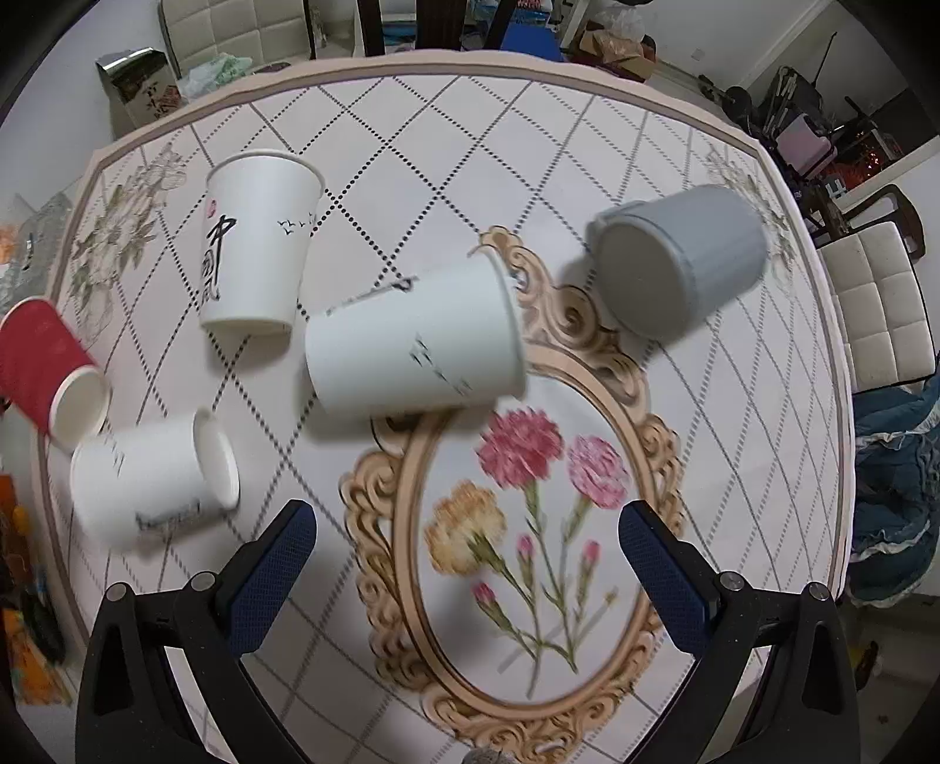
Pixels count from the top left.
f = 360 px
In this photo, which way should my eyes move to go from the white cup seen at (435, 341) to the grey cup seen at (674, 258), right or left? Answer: right
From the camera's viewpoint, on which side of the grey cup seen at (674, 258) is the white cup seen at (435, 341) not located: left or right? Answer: right
